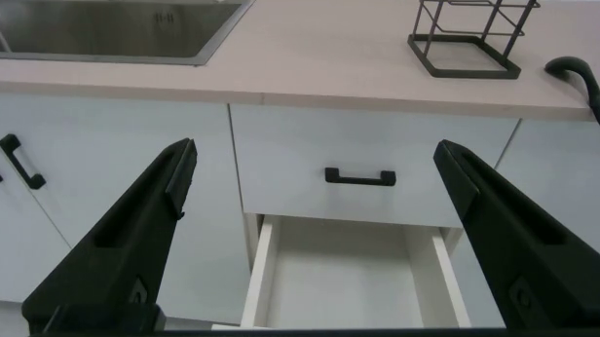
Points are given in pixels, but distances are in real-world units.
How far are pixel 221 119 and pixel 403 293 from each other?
19.11 inches

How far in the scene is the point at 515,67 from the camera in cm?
43.8

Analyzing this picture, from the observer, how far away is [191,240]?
0.609m

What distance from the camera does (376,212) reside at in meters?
0.524

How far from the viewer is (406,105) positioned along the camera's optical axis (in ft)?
1.261

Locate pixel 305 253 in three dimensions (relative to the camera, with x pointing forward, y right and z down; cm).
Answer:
(68.5, 1.2, 18.6)

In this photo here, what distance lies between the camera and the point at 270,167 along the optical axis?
48.1 centimetres

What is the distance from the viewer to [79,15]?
0.780 metres

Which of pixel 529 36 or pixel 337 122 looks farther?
pixel 529 36

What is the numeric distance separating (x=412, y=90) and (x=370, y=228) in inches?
16.24

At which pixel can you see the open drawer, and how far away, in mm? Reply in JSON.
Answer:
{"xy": [260, 270], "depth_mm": 514}

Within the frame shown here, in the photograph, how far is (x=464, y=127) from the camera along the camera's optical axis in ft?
1.358

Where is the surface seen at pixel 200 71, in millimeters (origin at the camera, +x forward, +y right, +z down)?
(437, -137, -133)

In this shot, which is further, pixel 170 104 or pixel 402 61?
pixel 402 61

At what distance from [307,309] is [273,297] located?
0.226ft

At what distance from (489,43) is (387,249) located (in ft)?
1.454

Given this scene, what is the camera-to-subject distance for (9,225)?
24.71 inches

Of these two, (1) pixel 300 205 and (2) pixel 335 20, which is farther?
(2) pixel 335 20
